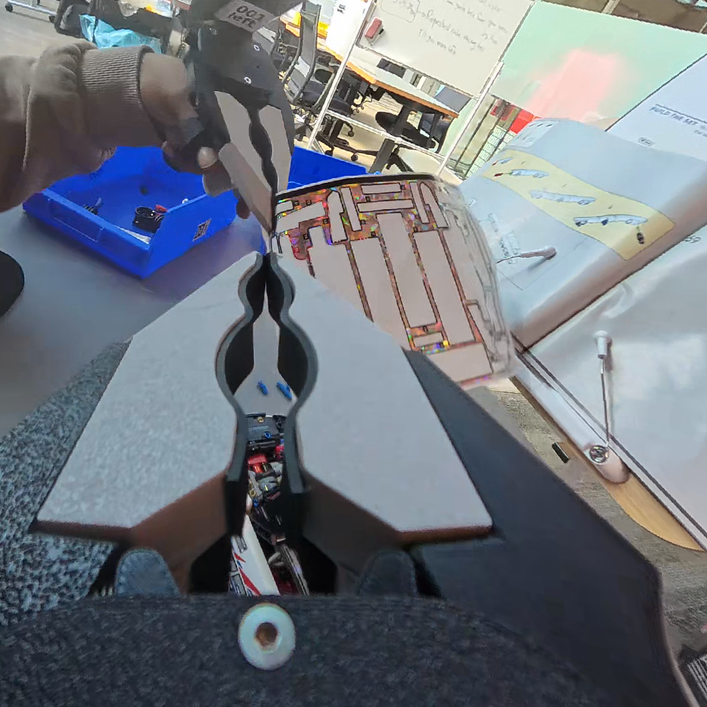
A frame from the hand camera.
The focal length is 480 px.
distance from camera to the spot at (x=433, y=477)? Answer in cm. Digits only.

7.6

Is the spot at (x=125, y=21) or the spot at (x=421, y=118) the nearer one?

spot at (x=125, y=21)

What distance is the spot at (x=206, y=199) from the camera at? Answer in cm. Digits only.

57.7

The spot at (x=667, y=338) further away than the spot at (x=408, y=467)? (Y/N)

Y

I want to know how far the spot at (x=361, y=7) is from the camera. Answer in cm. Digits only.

380.3

